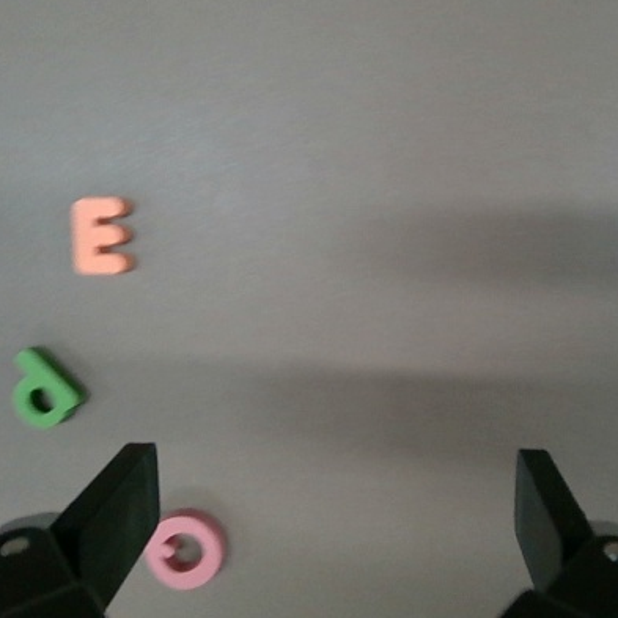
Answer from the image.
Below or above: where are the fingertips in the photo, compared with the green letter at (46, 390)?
below
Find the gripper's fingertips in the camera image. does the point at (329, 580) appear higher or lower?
lower
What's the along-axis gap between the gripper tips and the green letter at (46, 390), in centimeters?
10.0 centimeters
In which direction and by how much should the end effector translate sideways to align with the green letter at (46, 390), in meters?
left by 0.134 meters
